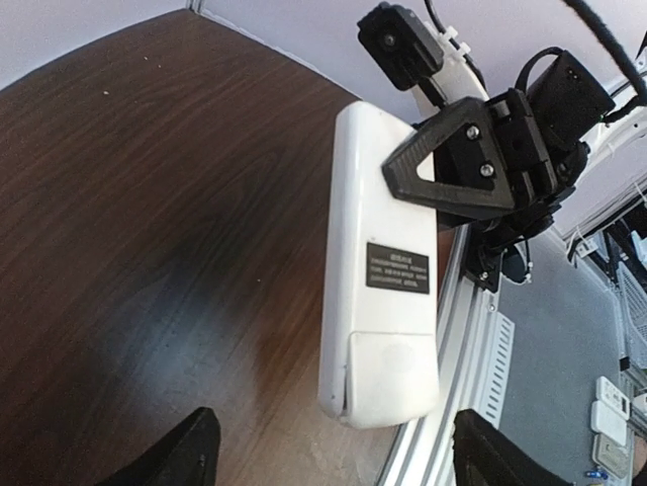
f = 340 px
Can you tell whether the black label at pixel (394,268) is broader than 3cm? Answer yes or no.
no

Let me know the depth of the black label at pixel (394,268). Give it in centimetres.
roughly 13.0cm

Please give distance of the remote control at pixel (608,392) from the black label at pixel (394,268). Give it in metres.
roughly 0.607m

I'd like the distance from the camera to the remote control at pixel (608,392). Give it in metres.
roughly 0.433m

